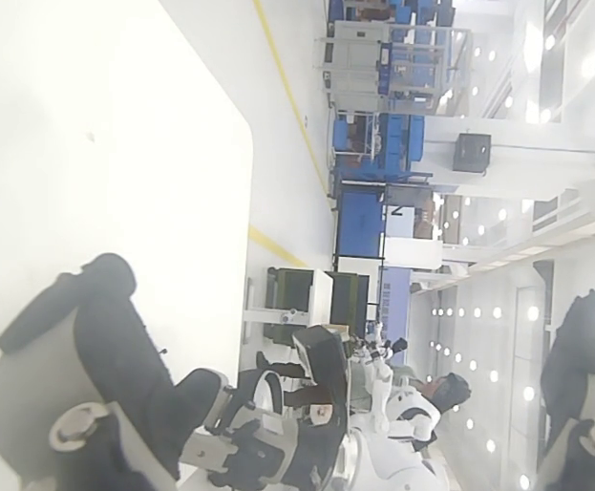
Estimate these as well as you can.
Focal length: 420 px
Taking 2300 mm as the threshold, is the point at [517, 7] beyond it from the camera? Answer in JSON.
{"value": true}

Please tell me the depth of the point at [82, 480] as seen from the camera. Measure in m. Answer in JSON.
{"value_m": 0.074}

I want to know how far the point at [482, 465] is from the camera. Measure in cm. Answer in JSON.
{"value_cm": 550.9}

